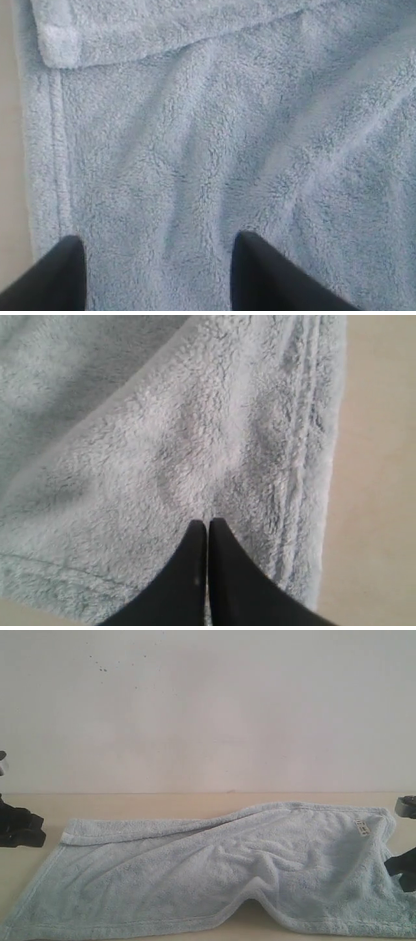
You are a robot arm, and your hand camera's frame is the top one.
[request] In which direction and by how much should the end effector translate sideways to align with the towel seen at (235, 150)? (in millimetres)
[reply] It comes to 42 millimetres right.
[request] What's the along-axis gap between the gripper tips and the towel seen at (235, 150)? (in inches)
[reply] Roughly 5.6 inches ahead of the tips.
